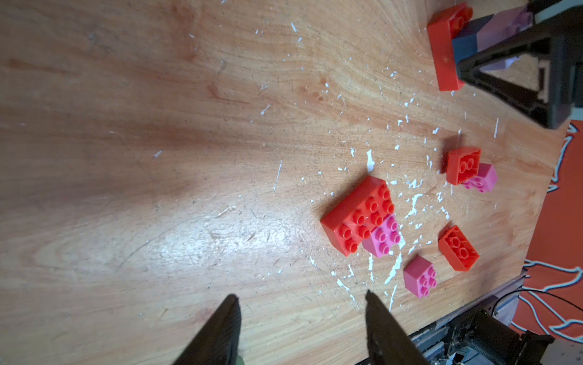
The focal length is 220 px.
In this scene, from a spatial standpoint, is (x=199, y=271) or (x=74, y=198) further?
(x=199, y=271)

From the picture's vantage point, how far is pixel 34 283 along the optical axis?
0.113m

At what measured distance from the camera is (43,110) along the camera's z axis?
10.0cm

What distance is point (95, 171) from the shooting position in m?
0.113

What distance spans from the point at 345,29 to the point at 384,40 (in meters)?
0.042

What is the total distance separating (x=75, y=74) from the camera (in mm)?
102

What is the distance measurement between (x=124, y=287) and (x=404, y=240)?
0.857 ft

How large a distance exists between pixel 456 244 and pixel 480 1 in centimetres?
26.8

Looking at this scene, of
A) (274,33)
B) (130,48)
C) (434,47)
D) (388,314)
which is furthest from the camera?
(434,47)

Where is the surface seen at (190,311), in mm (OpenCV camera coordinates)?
(-67, 81, 154)

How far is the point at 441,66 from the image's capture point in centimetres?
21.1

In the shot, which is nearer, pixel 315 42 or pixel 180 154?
pixel 180 154

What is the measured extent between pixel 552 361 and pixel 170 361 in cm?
53.6

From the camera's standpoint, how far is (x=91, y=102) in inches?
4.19

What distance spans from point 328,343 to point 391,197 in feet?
0.512

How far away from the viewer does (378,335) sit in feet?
0.252

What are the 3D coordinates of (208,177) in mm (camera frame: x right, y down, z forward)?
(-50, -3, 139)

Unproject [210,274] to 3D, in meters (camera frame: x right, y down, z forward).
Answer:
(-0.054, 0.058, 0.155)

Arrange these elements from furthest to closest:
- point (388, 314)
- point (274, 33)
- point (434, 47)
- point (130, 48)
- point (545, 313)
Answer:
1. point (545, 313)
2. point (434, 47)
3. point (274, 33)
4. point (130, 48)
5. point (388, 314)

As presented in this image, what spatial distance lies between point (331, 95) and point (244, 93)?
6.7 centimetres

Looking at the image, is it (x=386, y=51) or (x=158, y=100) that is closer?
(x=158, y=100)

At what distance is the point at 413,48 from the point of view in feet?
0.639

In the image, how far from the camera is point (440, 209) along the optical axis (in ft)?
0.927
